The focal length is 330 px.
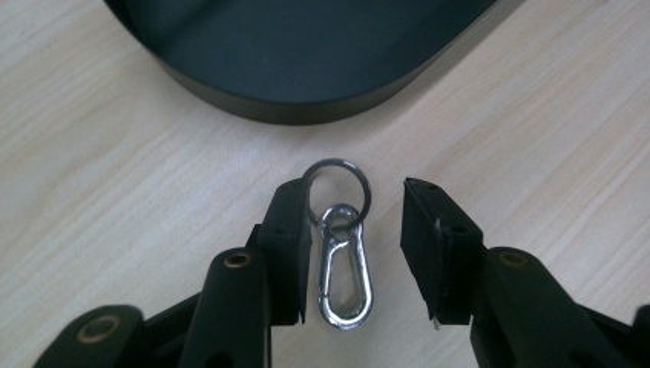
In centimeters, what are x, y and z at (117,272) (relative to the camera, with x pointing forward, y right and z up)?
(13.0, -8.2, -3.5)

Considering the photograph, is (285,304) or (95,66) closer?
(285,304)

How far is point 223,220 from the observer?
136 millimetres

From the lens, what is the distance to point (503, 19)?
15.6cm

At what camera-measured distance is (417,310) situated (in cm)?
13.9

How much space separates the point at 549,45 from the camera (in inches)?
6.18

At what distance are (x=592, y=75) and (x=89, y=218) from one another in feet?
0.761

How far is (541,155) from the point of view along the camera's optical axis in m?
0.151

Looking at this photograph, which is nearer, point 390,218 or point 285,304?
point 285,304

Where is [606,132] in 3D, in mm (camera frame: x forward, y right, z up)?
(155, 132, 24)

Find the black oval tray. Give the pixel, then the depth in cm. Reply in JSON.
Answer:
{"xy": [307, 108], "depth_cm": 11.7}

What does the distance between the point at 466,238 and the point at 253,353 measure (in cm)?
4.9

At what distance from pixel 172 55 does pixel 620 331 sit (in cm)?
16.4

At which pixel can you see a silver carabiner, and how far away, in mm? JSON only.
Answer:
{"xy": [345, 318], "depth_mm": 133}

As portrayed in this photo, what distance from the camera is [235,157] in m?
0.139

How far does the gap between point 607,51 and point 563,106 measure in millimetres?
38

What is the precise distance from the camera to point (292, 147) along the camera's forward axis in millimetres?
141

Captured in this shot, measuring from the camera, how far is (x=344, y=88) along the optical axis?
145 mm
